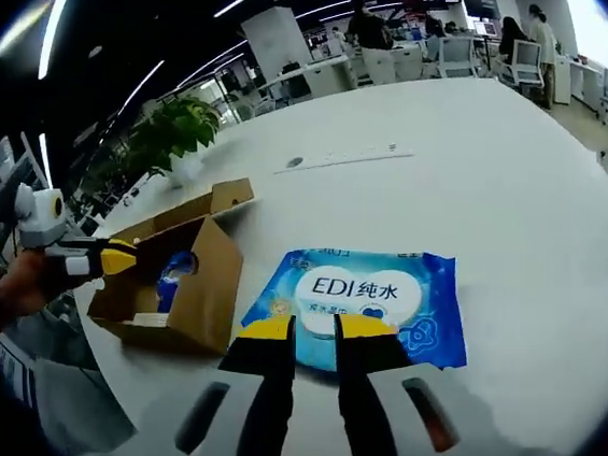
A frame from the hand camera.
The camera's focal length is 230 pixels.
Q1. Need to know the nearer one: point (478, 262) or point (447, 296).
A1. Point (447, 296).

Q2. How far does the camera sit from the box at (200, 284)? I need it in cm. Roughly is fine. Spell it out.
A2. Twenty-two centimetres.

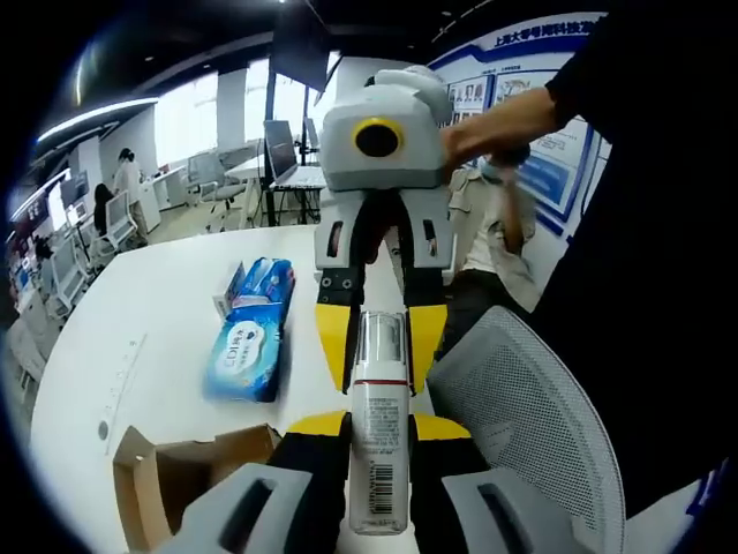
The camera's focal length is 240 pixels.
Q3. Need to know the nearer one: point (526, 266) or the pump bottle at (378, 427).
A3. The pump bottle at (378, 427).

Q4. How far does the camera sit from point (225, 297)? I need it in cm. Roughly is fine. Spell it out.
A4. Thirty-seven centimetres.

